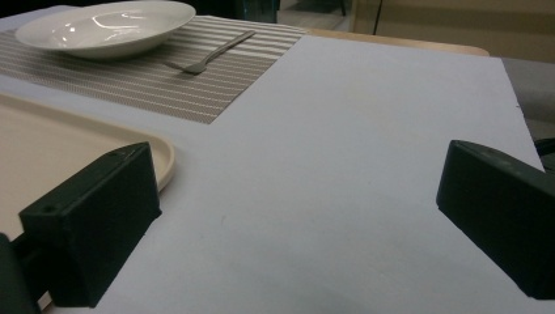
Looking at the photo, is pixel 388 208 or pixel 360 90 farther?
pixel 360 90

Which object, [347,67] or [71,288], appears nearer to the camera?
[71,288]

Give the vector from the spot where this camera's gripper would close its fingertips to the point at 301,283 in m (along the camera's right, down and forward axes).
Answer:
(0.003, 0.054, 0.023)

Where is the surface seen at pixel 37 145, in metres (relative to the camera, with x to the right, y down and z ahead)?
(-0.185, -0.008, 0.218)

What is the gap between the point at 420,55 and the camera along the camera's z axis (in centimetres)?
35.0

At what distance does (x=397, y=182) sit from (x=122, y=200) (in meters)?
0.164

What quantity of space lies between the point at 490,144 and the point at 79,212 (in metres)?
0.255

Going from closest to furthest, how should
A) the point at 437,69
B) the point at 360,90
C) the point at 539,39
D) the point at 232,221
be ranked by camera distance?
the point at 232,221
the point at 360,90
the point at 437,69
the point at 539,39

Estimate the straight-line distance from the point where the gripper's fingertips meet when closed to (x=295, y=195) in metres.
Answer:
0.069

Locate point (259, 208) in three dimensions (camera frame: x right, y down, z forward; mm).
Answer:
(-10, 31, 172)

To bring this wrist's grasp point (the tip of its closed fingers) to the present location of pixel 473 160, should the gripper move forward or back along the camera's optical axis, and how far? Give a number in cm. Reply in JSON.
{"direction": "back", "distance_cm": 3.5}

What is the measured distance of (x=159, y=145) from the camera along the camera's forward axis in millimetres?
204

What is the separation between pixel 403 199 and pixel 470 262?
0.152 ft

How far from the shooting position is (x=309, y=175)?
192 mm

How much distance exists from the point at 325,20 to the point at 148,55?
113.52 inches

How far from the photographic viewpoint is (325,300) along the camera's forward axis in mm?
129

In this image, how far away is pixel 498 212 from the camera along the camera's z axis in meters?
0.070

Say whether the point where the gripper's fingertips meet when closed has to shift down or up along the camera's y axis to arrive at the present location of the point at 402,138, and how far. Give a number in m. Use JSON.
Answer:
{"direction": "up", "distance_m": 0.021}

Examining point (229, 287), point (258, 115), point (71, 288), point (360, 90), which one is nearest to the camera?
point (71, 288)

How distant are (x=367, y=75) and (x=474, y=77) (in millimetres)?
112

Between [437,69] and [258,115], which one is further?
[437,69]

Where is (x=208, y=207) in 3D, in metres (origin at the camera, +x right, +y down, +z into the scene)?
(-0.042, 0.031, 0.174)

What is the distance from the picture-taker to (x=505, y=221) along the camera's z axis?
0.223 feet

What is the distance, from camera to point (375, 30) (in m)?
1.387

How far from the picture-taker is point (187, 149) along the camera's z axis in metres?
0.218

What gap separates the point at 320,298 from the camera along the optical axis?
13.0 cm

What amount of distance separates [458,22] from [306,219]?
58.18 inches
